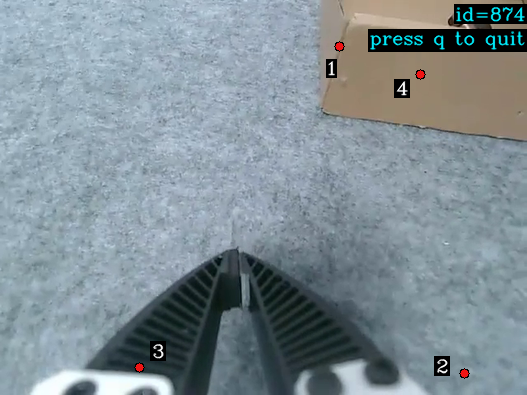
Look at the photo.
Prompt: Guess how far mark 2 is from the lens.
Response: 0.169 metres

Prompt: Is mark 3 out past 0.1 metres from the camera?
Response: no

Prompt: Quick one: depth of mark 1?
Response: 0.204 metres

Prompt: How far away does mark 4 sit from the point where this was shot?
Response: 0.213 metres

